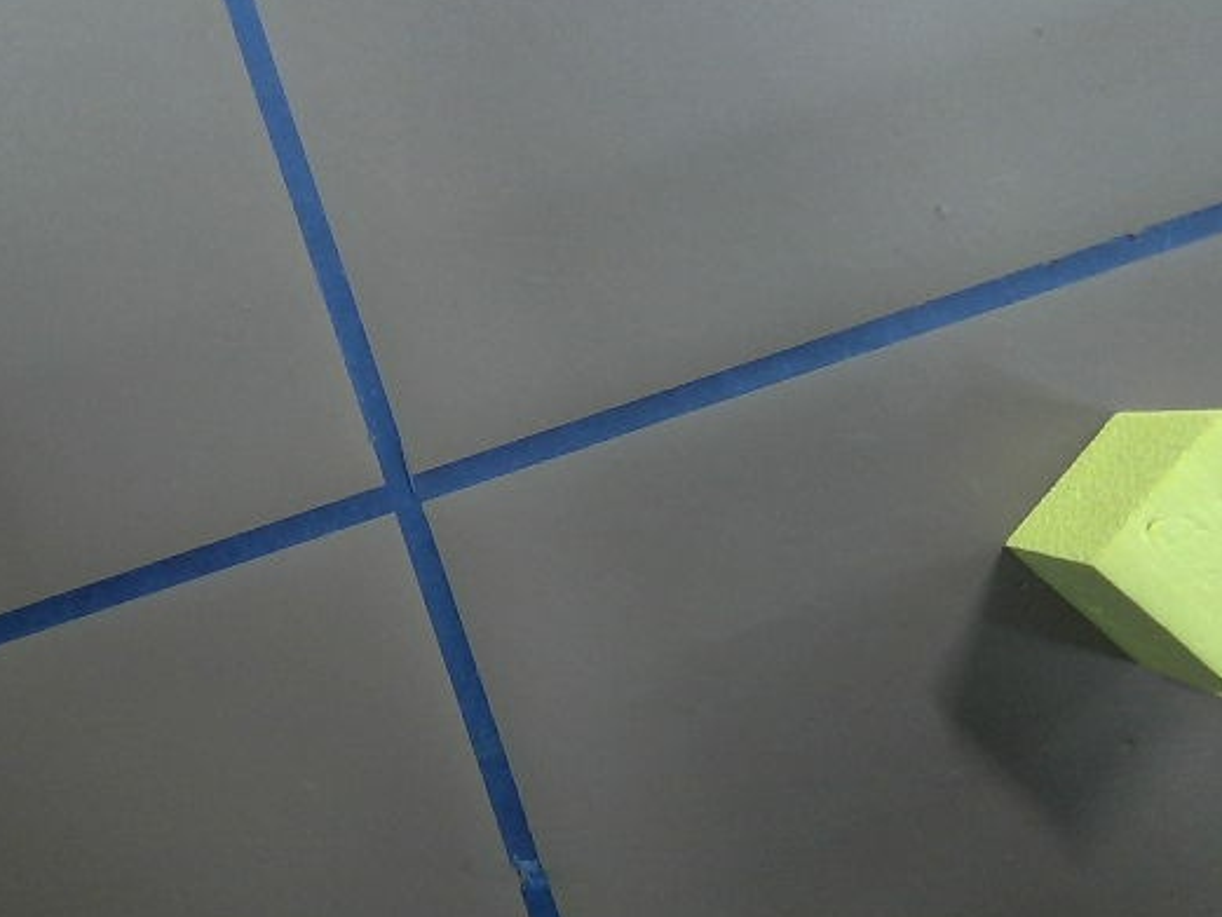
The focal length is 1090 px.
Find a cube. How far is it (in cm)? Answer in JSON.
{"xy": [1148, 538], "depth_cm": 31.1}
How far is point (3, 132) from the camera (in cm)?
37.8
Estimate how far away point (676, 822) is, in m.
0.367
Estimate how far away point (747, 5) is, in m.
0.377
